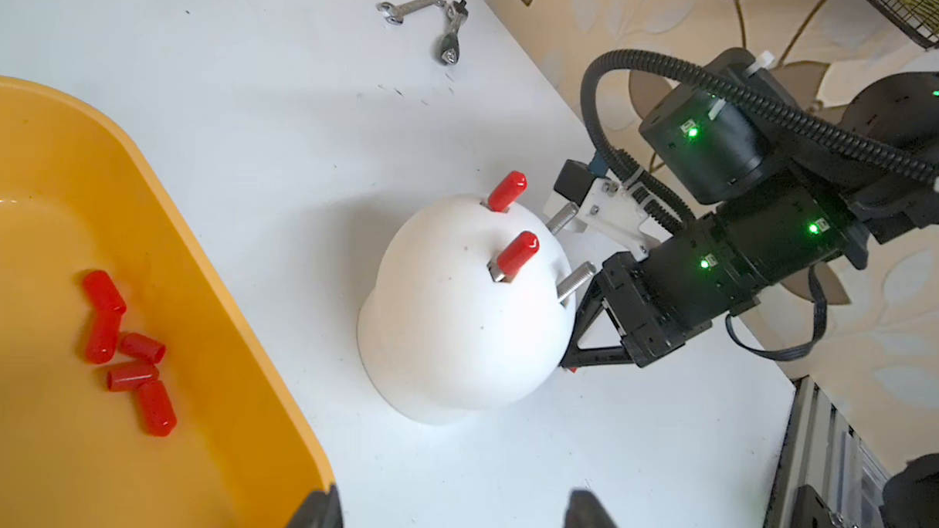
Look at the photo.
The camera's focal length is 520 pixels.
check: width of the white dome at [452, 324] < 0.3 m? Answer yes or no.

yes

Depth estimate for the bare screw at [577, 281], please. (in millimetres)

Approximately 264 mm.

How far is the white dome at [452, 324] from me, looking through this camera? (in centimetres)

The depth is 25.2 cm.

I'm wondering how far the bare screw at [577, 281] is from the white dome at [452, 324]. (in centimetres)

That's roughly 6.7 cm.

